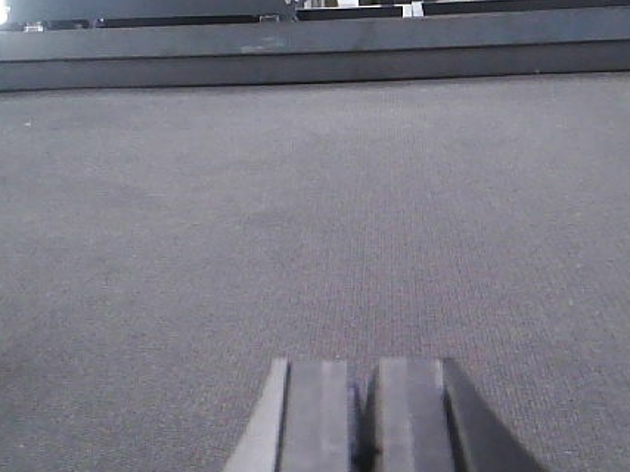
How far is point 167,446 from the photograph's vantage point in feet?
1.10

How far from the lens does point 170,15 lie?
65.68 inches

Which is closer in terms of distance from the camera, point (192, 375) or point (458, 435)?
point (458, 435)

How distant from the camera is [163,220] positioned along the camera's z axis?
57.5 cm

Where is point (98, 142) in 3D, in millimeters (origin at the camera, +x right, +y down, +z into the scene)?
(-228, -99, 781)

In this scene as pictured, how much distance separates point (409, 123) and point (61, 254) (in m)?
0.40

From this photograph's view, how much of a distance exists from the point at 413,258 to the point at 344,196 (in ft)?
0.41

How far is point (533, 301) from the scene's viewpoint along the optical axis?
1.388 ft

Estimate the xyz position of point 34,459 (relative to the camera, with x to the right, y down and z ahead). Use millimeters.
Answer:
(-123, 99, 335)

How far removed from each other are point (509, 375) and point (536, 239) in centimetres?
16.2

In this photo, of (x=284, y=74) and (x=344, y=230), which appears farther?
(x=284, y=74)

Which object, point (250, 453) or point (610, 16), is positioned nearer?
point (250, 453)

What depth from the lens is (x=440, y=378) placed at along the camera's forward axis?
0.11m

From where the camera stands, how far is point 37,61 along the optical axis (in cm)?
100.2

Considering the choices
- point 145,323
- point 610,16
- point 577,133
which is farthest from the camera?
point 610,16

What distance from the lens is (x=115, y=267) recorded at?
50.5cm

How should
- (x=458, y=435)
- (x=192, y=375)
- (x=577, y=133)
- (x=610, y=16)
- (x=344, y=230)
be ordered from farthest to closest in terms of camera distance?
1. (x=610, y=16)
2. (x=577, y=133)
3. (x=344, y=230)
4. (x=192, y=375)
5. (x=458, y=435)

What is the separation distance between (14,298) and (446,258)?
27.7cm

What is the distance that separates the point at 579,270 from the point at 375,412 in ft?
1.27

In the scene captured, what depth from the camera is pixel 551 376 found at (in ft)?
1.17

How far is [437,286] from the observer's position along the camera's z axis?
0.45 meters

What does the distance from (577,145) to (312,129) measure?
0.27m

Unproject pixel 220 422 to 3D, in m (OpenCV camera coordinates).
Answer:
(-0.044, 0.087, 0.347)
